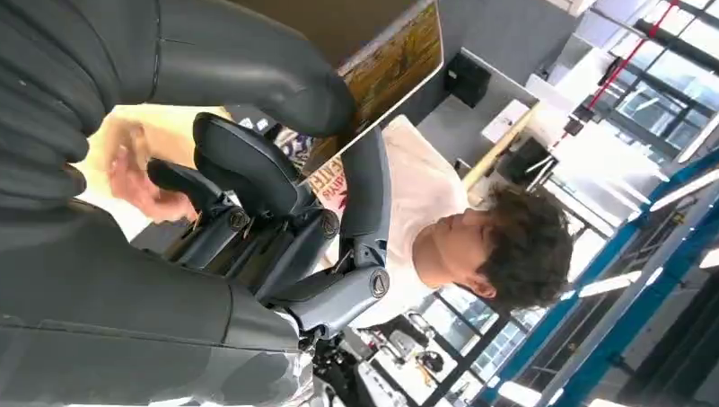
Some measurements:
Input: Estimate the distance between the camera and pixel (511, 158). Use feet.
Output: around 10.1 feet
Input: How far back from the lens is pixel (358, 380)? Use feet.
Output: around 6.3 feet
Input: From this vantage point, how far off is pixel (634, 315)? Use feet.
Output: around 13.0 feet
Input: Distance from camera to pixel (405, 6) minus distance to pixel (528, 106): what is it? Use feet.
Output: around -8.2 feet
